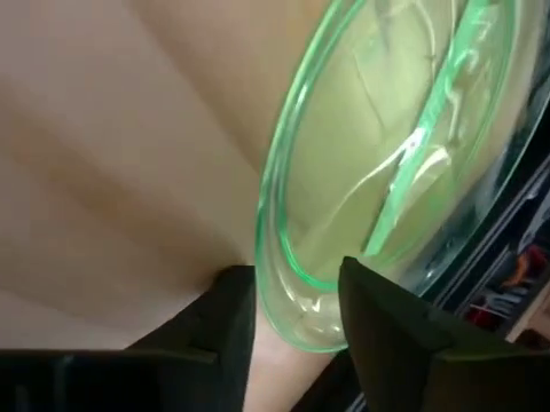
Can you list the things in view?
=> There is a see-through green-rimmed item that looks like a dish or lid, two dark gripper fingers, a wood-like surface, and a dark item with colourful printing at the right edge.
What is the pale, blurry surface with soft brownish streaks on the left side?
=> It looks like a light wooden surface, such as a tabletop.
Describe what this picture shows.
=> A blurry close-up shows a gripper's dark fingers at the end of a clear, oval-looking item with a green rim and a green strip, over a pale wood-like surface, with a dark, partly colourful item at the right.
camera to the surface at <367, 77> distance pls
(Unit: centimeters)
=> Approx. 10.3 cm
Say the depth of the surface at <319, 118>. (Unit: centimeters)
=> Approx. 9.8 cm
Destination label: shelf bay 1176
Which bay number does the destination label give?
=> The label gives bay 1176.
Could you work out the distance between the surface at <497, 244> and the light green plate at <405, 149>, in centimeters?
=> Approx. 15.4 cm
Along the viewing direction, how far away is the light green plate at <405, 149>, in centimeters?
=> Approx. 13.4 cm
